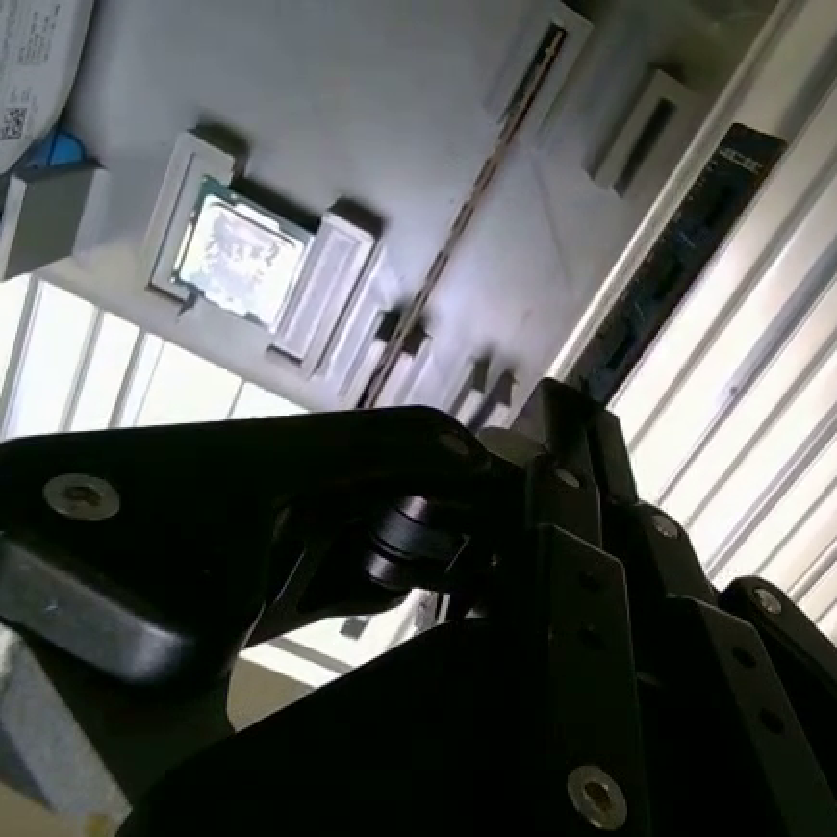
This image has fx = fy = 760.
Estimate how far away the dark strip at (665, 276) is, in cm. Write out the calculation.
Physical size: about 5.8 cm
Edges: (588, 393), (760, 133)
Size in the image = sqrt((760 - 588)^2 + (393 - 133)^2) = 312 px
Distance from the camera = focal length * physical size / size in the image = 760 * 5.8 / 312 = 14.1 cm
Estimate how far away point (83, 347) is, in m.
0.275
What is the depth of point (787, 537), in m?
0.314
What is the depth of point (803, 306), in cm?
26.8
